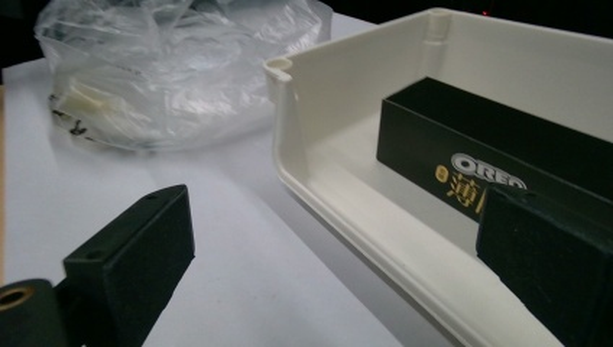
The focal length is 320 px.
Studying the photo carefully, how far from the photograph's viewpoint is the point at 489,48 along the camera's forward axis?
0.860 ft

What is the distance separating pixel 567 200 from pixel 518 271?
0.104m

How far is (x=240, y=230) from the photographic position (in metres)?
0.202

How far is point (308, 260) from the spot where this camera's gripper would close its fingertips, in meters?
0.084

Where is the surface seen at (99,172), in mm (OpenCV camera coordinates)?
(-167, 0, 253)

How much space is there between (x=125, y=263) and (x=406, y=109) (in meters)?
0.186

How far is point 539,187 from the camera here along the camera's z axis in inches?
6.21

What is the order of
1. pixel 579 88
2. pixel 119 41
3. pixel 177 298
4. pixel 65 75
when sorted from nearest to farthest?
pixel 177 298
pixel 579 88
pixel 65 75
pixel 119 41

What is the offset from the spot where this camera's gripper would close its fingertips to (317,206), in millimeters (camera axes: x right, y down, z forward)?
(-2, 13, 71)

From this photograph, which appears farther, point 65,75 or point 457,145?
point 65,75

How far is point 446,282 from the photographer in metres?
0.169

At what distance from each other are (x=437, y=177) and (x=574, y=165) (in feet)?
0.230

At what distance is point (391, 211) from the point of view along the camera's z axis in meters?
0.208

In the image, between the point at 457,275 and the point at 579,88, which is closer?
the point at 457,275

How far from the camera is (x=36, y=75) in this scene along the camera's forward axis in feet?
1.324

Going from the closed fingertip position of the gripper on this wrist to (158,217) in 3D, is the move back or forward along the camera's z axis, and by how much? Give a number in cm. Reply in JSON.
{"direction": "back", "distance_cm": 4.0}

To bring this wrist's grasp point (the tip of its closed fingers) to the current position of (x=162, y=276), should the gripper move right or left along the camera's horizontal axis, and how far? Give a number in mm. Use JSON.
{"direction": "left", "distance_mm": 43}

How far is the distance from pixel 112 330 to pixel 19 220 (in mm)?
227

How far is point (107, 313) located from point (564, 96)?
0.301 m

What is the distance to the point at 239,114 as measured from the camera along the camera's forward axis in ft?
0.807

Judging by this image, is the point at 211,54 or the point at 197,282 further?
the point at 211,54

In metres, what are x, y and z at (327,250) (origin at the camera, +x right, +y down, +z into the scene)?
(0.013, 0.046, 0.188)

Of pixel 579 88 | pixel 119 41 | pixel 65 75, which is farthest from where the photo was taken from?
pixel 119 41

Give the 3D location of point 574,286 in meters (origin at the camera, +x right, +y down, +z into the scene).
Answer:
(0.056, 0.024, 0.065)

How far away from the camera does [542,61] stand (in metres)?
0.236

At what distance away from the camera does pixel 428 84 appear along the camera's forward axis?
8.89 inches

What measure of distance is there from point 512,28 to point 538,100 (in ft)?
0.198
